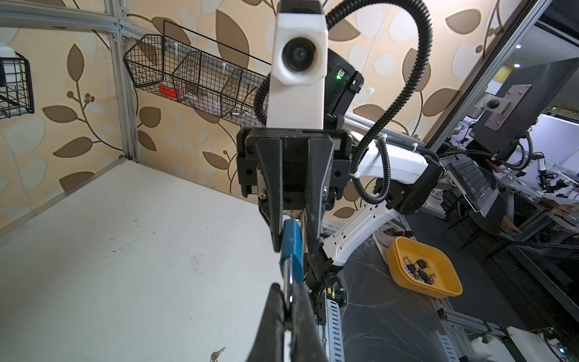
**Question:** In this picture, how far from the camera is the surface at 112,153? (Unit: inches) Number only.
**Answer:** 28.8

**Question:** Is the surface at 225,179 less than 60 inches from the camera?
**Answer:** yes

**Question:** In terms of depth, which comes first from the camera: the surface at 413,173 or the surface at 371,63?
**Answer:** surface at 413,173

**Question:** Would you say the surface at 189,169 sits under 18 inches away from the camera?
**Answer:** no

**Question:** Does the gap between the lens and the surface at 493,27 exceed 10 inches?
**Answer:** yes

